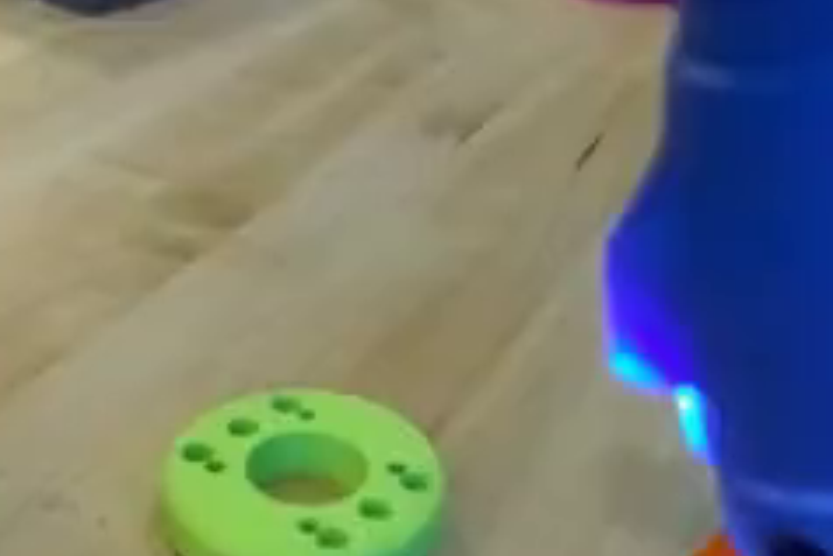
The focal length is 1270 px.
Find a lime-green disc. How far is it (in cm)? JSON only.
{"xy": [306, 470], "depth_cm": 42.0}
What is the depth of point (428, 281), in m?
0.546
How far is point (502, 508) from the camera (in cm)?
43.4
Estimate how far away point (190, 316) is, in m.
0.498
